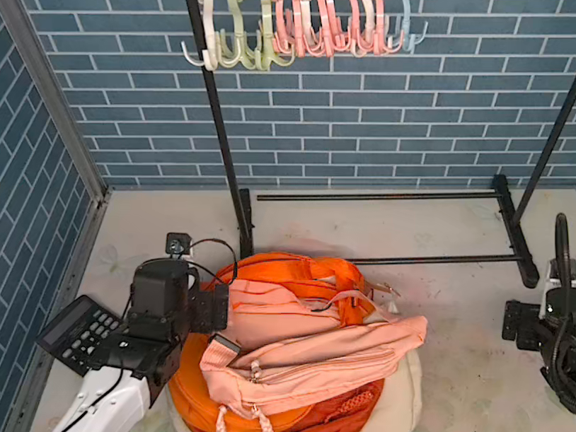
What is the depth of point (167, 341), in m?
0.626
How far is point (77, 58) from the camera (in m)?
1.008
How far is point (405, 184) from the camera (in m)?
1.274
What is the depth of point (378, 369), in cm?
72.5
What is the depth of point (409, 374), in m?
0.804
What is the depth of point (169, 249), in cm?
72.1
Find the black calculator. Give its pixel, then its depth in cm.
(80, 333), 96.4 cm
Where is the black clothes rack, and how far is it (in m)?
(511, 220), 1.144 m
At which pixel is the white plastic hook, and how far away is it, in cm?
(208, 60), 72.2 cm
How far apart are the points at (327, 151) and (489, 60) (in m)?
0.391
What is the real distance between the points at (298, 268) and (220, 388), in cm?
33.2
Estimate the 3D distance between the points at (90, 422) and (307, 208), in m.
0.770
